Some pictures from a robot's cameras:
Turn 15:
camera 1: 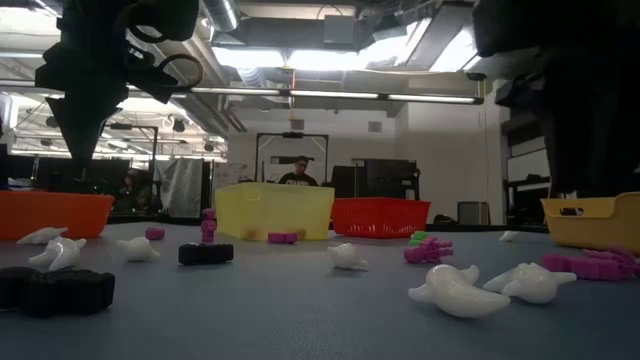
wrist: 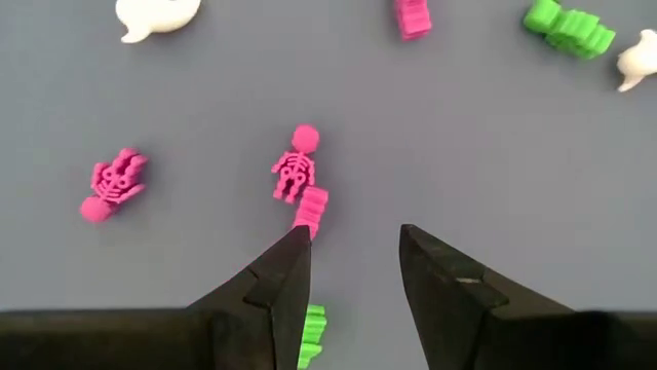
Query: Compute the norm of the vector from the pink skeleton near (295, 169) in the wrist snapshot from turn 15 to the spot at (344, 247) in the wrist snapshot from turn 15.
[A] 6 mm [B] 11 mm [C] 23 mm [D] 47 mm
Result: D
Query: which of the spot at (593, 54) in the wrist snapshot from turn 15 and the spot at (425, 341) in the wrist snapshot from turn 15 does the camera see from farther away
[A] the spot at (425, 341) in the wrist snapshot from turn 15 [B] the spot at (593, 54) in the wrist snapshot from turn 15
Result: B
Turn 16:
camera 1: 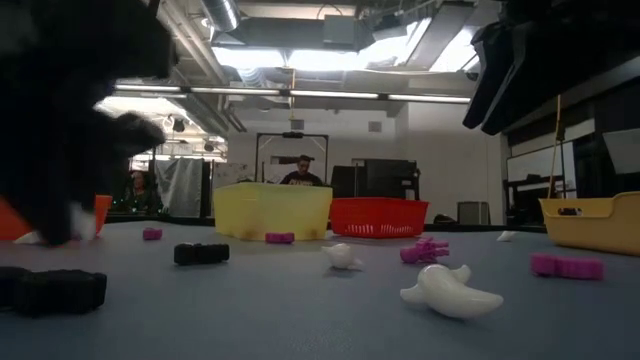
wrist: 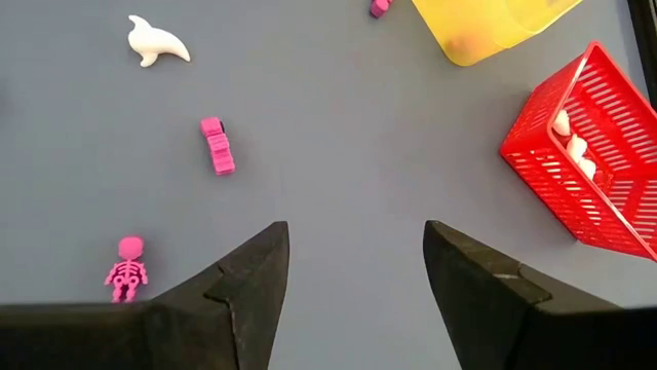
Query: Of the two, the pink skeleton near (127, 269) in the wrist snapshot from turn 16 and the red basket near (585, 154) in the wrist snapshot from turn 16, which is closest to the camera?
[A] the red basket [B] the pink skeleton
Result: B
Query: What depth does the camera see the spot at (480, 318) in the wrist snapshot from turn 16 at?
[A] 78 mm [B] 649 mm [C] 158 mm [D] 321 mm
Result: A
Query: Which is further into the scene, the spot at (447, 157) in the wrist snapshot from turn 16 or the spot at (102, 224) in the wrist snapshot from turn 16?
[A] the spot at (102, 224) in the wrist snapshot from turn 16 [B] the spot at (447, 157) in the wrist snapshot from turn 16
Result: B
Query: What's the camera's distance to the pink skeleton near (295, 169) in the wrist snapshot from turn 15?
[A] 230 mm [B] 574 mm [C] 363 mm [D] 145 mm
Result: D
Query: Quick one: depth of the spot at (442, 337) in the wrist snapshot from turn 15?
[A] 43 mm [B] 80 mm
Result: B
